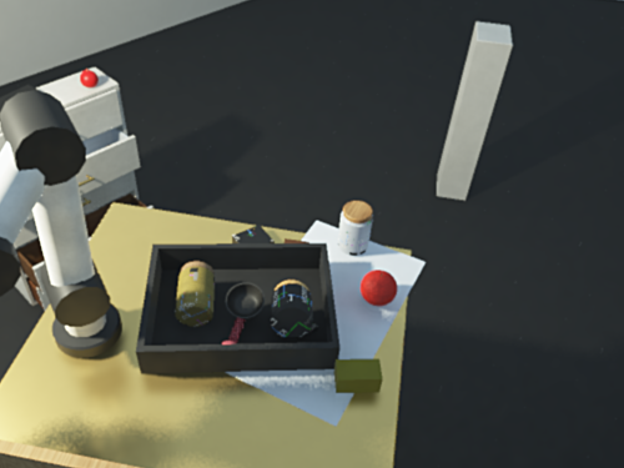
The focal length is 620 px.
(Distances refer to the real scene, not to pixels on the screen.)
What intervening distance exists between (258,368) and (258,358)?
3.5 cm

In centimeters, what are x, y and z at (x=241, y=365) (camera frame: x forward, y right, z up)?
(124.1, -14.3, -26.5)

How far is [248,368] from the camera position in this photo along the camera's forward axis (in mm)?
1251

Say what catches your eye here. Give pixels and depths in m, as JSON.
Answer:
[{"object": "block", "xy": [357, 376], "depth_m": 1.209}, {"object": "bowl", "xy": [245, 300], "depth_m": 1.347}, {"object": "jar", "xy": [291, 310], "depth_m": 1.231}]

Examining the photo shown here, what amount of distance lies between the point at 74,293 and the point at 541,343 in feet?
6.390

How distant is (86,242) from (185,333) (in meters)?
0.306

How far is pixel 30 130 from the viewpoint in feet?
2.990

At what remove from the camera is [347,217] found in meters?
1.448

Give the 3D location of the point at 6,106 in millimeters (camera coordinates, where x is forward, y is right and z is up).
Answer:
(969, -479, 199)

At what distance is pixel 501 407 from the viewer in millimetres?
2264

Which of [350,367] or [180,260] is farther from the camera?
[180,260]

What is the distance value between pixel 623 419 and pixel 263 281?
1.598 metres

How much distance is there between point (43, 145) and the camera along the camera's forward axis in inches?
36.54

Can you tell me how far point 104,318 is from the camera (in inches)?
50.20

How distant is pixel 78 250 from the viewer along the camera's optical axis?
1.107 meters

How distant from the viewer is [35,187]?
955 millimetres

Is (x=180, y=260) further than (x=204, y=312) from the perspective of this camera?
Yes

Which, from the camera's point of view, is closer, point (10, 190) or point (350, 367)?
point (10, 190)
